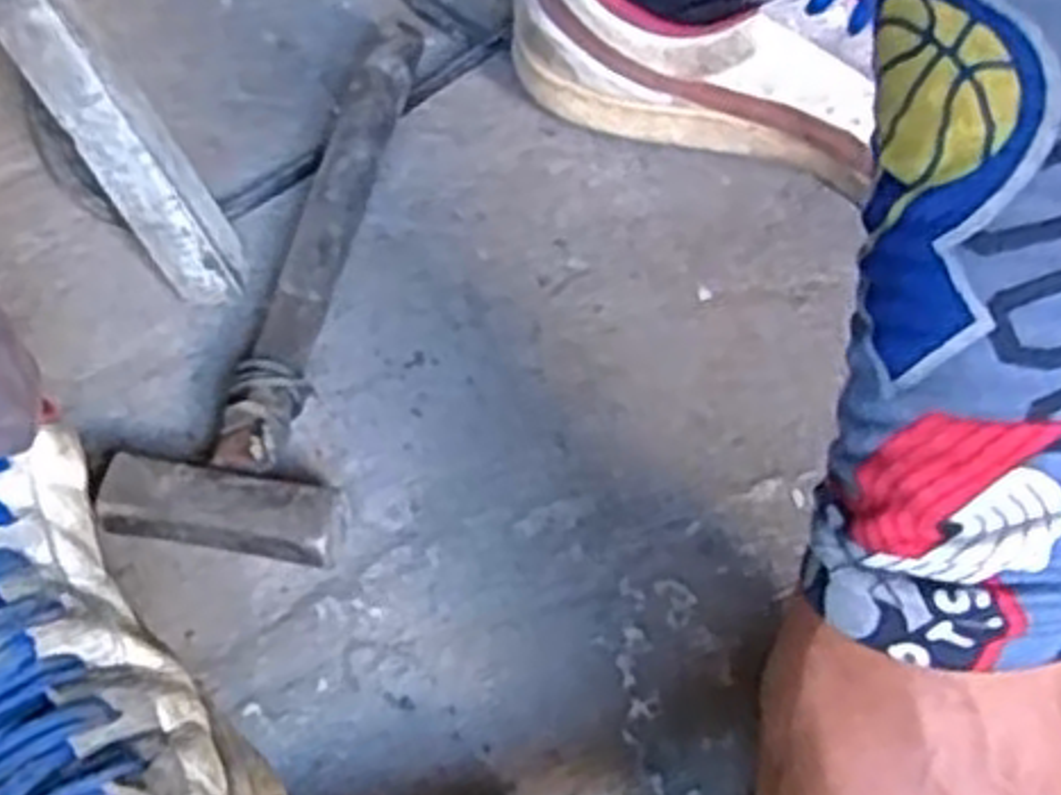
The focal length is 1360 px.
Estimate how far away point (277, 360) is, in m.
0.519
